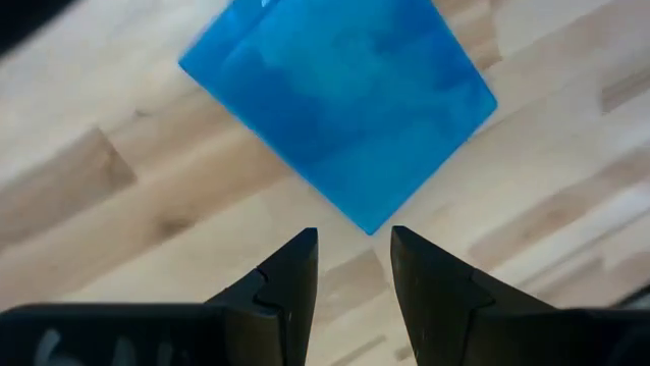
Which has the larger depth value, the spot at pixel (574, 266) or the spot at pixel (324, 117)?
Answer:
spot at pixel (574, 266)
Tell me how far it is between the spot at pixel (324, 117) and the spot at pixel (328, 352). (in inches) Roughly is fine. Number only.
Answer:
8
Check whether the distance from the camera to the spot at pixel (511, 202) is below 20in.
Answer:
yes
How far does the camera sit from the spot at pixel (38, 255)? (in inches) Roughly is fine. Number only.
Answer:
8
